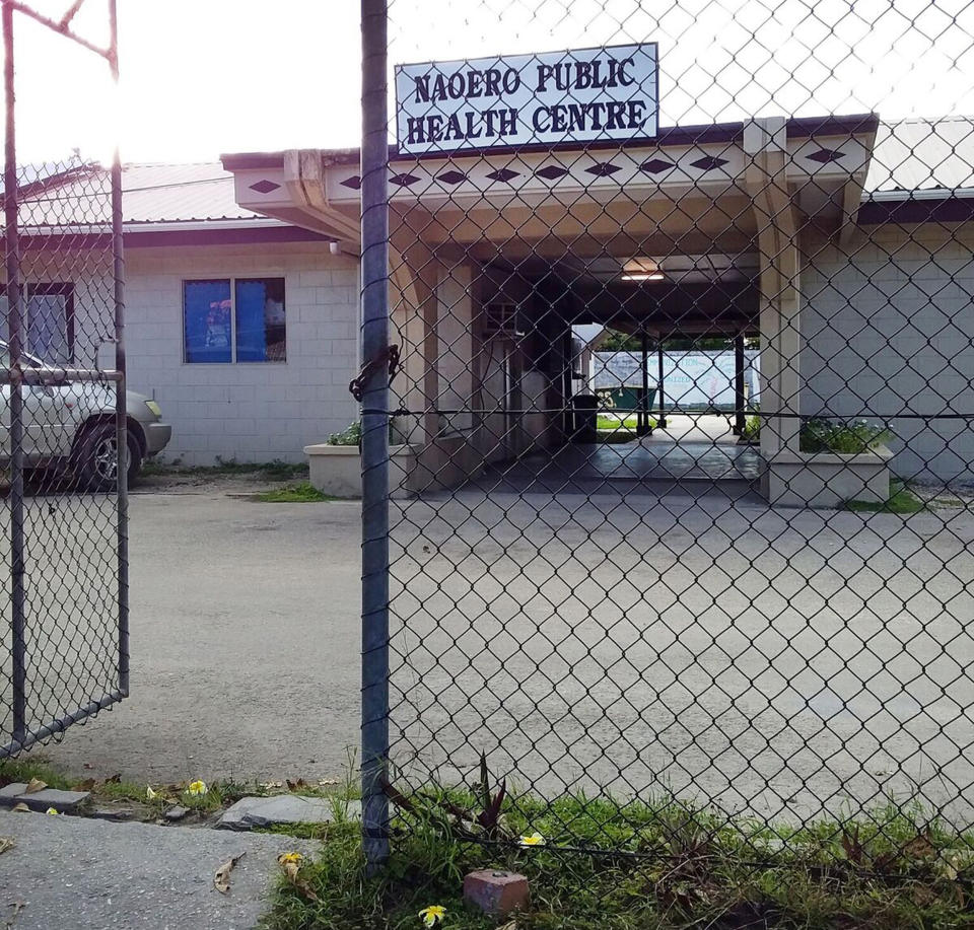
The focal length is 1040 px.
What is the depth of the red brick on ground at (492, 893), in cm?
261.3
